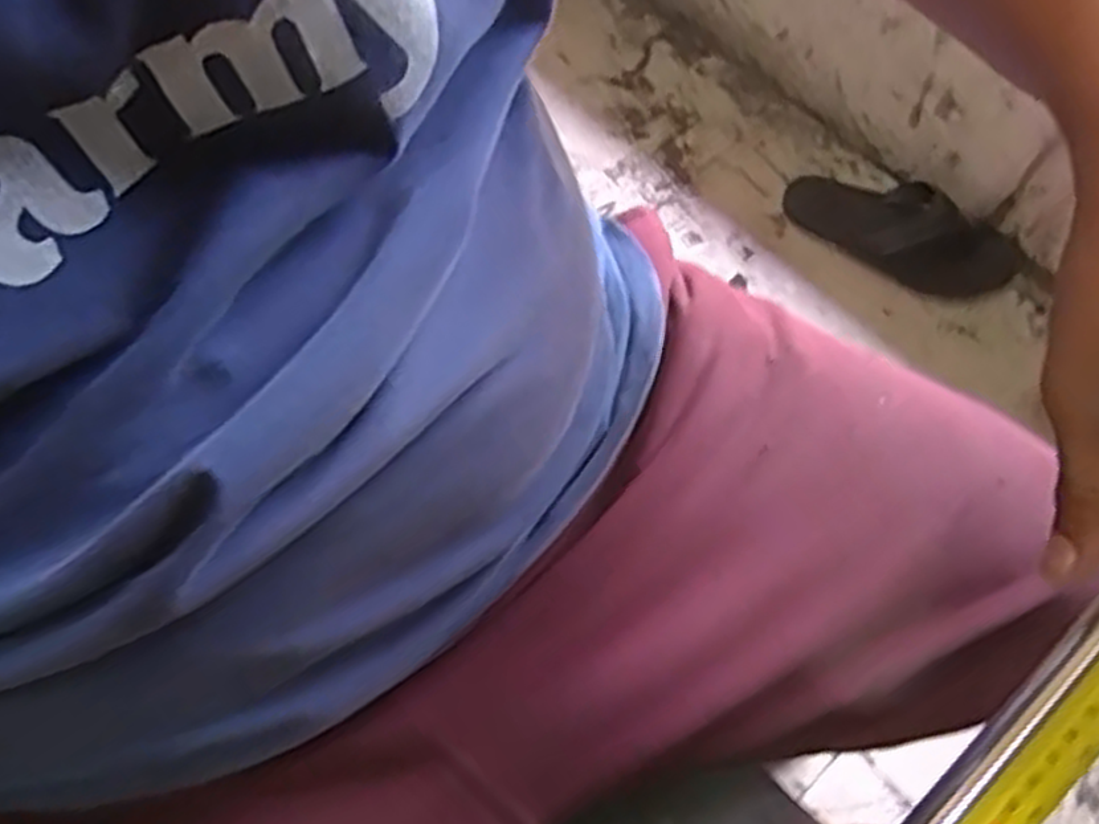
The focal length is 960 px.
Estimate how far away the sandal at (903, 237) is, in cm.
121.2
